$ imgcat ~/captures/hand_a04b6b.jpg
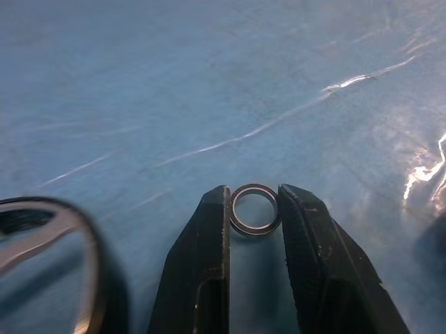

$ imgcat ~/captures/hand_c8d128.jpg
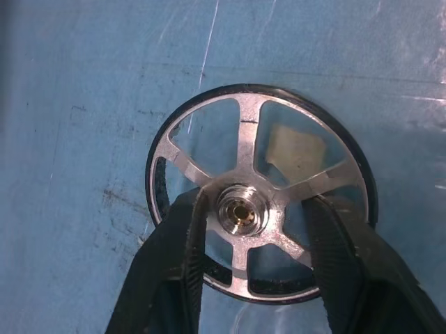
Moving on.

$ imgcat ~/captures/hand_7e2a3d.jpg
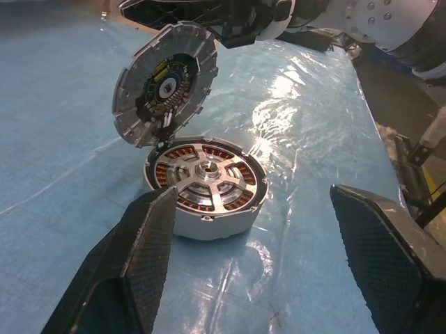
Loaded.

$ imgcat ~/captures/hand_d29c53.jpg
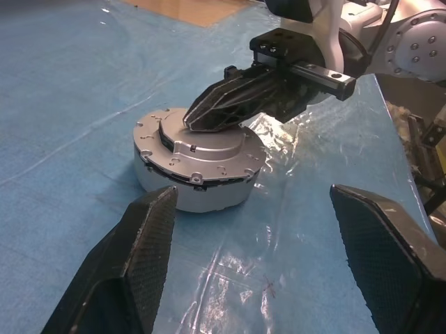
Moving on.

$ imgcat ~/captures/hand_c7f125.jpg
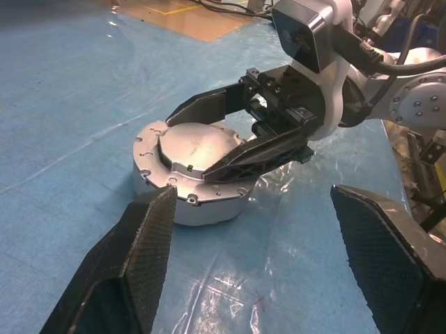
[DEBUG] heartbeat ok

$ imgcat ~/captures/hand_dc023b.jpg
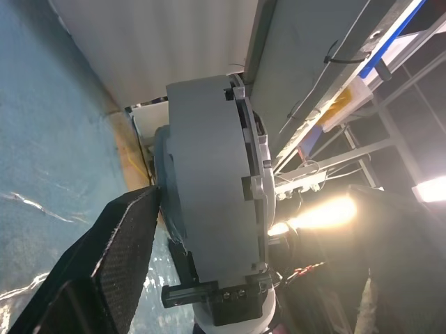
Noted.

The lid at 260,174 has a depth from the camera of 3.8 inches.
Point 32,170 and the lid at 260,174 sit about 10.0 inches from each other.
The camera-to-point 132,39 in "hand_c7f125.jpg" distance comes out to 18.8 inches.
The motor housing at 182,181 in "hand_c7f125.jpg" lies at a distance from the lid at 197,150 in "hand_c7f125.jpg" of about 1.1 inches.
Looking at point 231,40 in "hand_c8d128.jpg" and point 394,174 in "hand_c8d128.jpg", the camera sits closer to point 394,174 in "hand_c8d128.jpg".
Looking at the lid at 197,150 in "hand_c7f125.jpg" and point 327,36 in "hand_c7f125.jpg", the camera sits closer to point 327,36 in "hand_c7f125.jpg".
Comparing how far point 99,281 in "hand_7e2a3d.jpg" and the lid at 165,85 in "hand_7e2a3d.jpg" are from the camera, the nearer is point 99,281 in "hand_7e2a3d.jpg".
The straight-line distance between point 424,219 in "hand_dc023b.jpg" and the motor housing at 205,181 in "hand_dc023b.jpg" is 2.5 inches.
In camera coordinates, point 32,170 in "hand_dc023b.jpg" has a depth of 10.1 inches.
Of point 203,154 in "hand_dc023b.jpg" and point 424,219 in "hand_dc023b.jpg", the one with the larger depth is point 203,154 in "hand_dc023b.jpg".
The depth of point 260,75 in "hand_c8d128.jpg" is 4.9 inches.
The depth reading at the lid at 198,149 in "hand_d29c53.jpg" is 6.7 inches.
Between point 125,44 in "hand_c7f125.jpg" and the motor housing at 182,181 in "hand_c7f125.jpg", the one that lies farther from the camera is point 125,44 in "hand_c7f125.jpg".
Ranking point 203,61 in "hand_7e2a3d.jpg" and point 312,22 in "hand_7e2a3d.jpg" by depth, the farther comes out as point 312,22 in "hand_7e2a3d.jpg".
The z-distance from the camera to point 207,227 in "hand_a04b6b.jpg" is 2.9 inches.
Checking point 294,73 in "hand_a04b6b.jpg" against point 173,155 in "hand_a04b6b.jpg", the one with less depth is point 173,155 in "hand_a04b6b.jpg".
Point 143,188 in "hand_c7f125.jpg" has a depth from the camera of 7.1 inches.
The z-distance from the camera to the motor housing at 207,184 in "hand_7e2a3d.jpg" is 7.7 inches.
